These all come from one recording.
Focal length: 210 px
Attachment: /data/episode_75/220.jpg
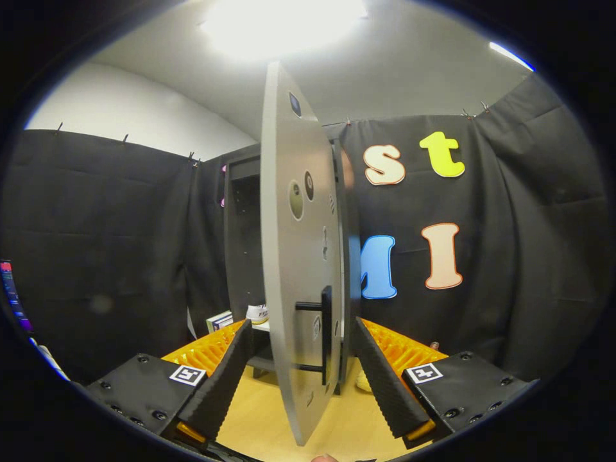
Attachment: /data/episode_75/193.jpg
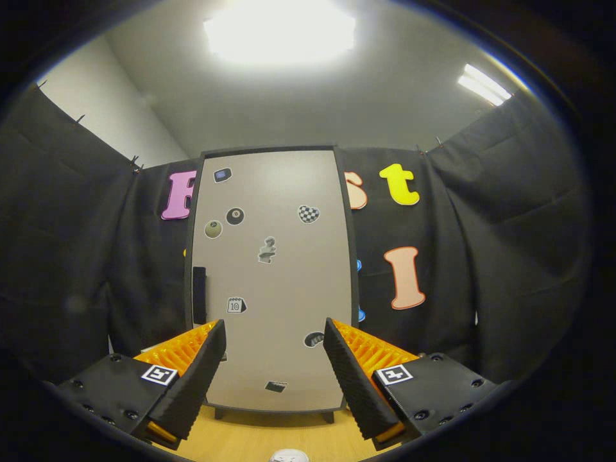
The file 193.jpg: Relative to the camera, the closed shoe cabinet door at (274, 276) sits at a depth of 42.2 cm.
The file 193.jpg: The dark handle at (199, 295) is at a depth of 38.5 cm.
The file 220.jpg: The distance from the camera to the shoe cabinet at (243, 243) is 68.6 cm.
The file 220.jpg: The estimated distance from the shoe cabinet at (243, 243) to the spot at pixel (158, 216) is 73.0 cm.
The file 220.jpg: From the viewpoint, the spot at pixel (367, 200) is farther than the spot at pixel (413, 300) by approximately 13.5 cm.
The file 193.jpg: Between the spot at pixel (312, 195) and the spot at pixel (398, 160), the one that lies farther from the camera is the spot at pixel (398, 160).
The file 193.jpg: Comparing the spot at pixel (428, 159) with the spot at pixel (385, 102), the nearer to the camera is the spot at pixel (428, 159).
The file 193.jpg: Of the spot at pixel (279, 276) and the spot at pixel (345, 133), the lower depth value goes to the spot at pixel (279, 276).
